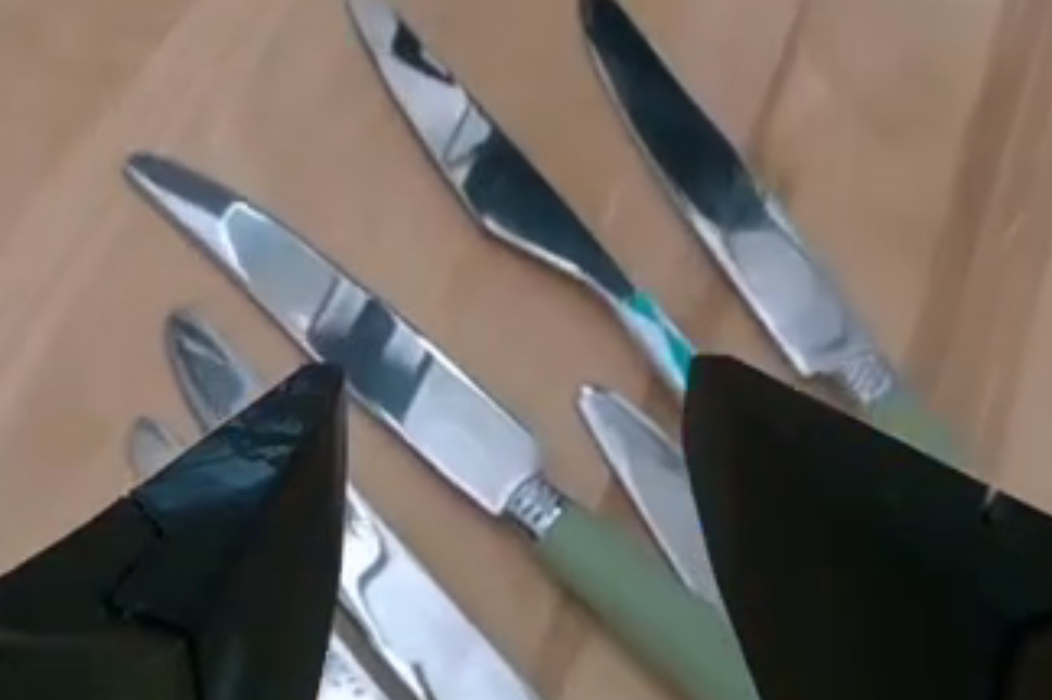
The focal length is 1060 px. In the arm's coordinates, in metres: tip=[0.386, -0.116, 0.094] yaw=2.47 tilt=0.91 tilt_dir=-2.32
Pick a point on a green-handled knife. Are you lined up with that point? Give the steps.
Green-handled knife: pixel (438, 411)
Where the gripper would land, going straight down: (425, 608)
Gap right in the image: about 0.004 m
Gap up in the image: about 0.039 m
Image right, in the arm's axes = (cos(yaw), sin(yaw)) = (cos(2.47), sin(2.47)) = (-0.783, 0.622)
Image up, in the arm's axes = (-sin(yaw), cos(yaw)) = (-0.622, -0.783)
Move = gap right * image right + gap up * image up = 0.004 * (-0.783, 0.622) + 0.039 * (-0.622, -0.783) = (-0.027, -0.028) m
Target = tip + move = (0.386, -0.116) + (-0.027, -0.028) = (0.359, -0.144) m
Distance to move = sqrt((-0.027)^2 + (-0.028)^2) = 0.039 m
Lined up (within 0.02 m)? 0.039 >= 0.02, so no
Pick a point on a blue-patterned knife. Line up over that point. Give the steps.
Blue-patterned knife: pixel (509, 190)
Where the gripper would land, going straight down: (425, 608)
Gap right in the image: about 0.020 m
Gap up in the image: about 0.092 m
Image right, in the arm's axes = (cos(yaw), sin(yaw)) = (cos(2.47), sin(2.47)) = (-0.783, 0.622)
Image up, in the arm's axes = (-sin(yaw), cos(yaw)) = (-0.622, -0.783)
Move = gap right * image right + gap up * image up = 0.020 * (-0.783, 0.622) + 0.092 * (-0.622, -0.783) = (-0.073, -0.060) m
Target = tip + move = (0.386, -0.116) + (-0.073, -0.060) = (0.313, -0.176) m
Distance to move = sqrt((-0.073)^2 + (-0.060)^2) = 0.094 m
Lined up before moving (within 0.02 m)? 0.094 >= 0.02, so no
